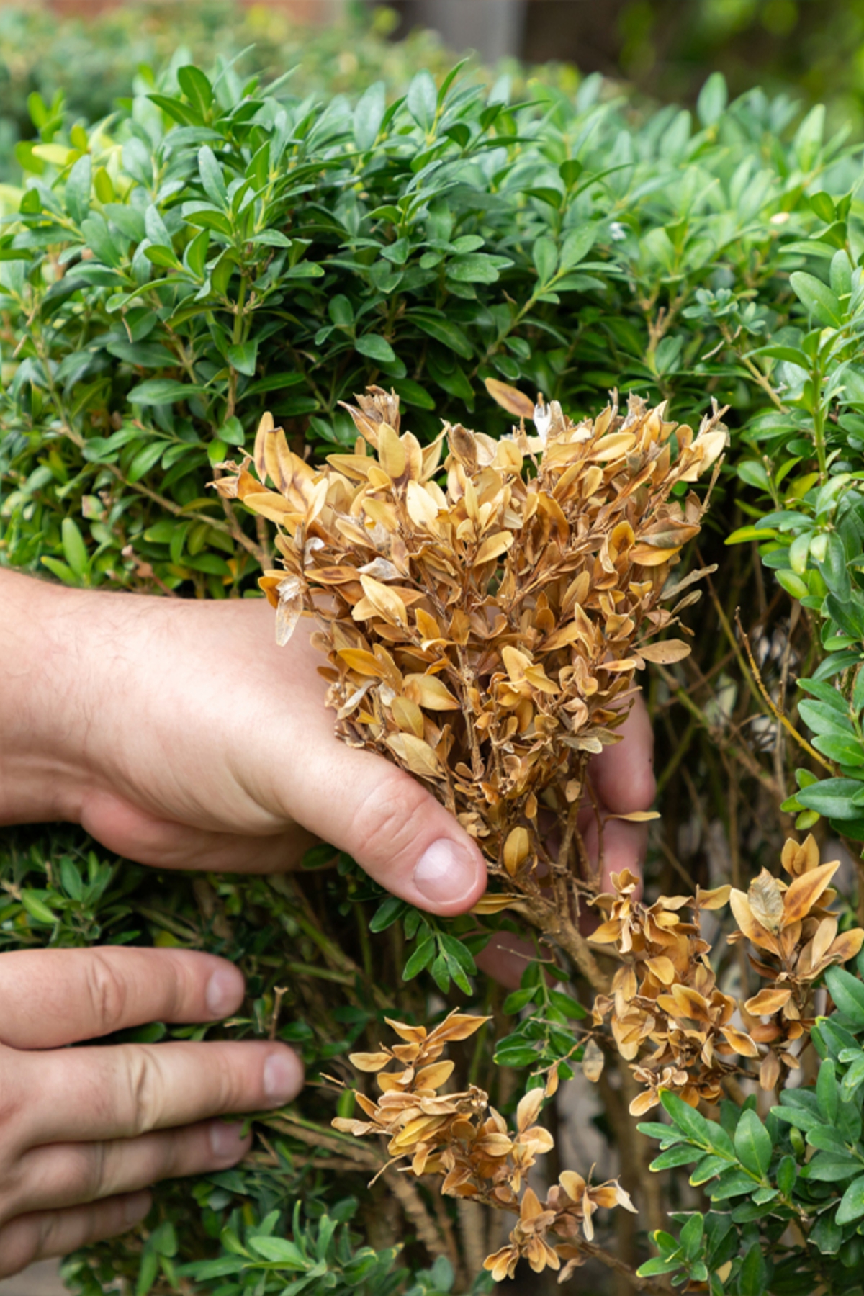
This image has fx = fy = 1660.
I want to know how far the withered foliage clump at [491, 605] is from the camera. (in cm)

48.3 cm

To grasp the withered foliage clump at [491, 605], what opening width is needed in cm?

12.0 cm

